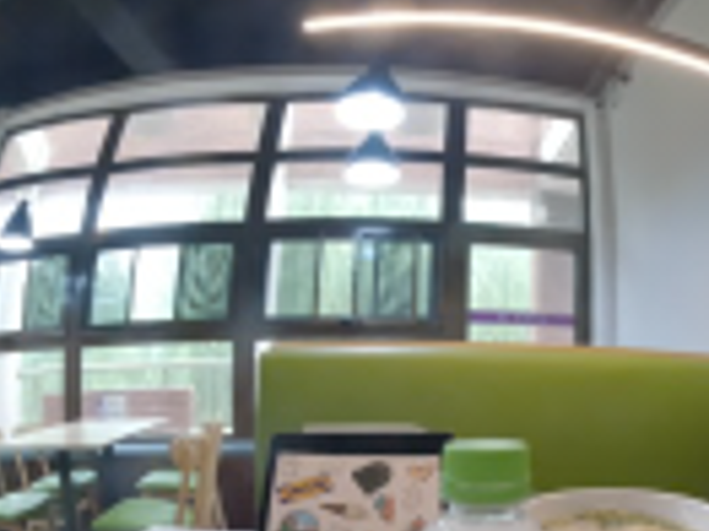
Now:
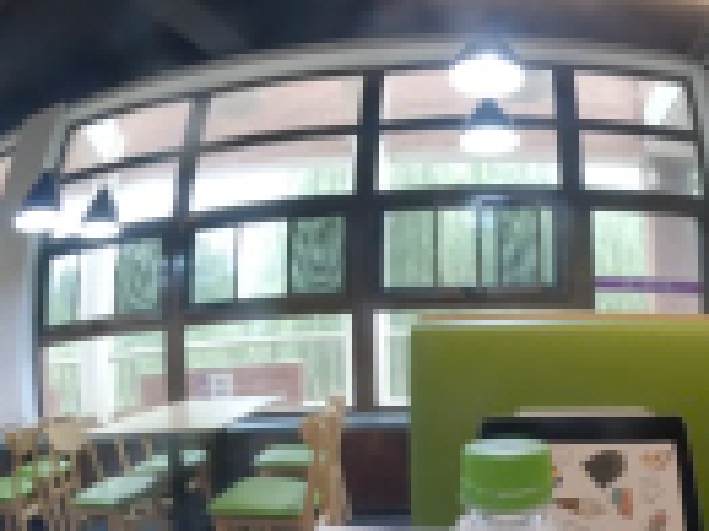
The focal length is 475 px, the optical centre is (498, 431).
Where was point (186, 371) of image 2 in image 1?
[82, 391]
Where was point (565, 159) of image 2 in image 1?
[448, 193]
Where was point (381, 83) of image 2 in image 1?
[283, 111]
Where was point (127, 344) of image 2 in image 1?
[34, 360]
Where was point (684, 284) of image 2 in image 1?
[559, 317]
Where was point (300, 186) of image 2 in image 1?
[198, 212]
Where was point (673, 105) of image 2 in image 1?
[566, 142]
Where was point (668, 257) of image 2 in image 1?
[546, 290]
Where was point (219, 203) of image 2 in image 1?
[122, 223]
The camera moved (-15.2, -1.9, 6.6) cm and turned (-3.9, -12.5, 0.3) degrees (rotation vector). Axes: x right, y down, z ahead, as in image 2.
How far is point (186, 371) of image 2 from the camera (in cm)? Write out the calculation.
In image 1: (82, 391)
Lens distortion: too large to triangulate
Depth by eye ≈ 274.8 cm
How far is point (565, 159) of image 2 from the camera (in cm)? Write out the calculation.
In image 1: (448, 193)
Lens distortion: too large to triangulate
Depth by eye ≈ 270.0 cm
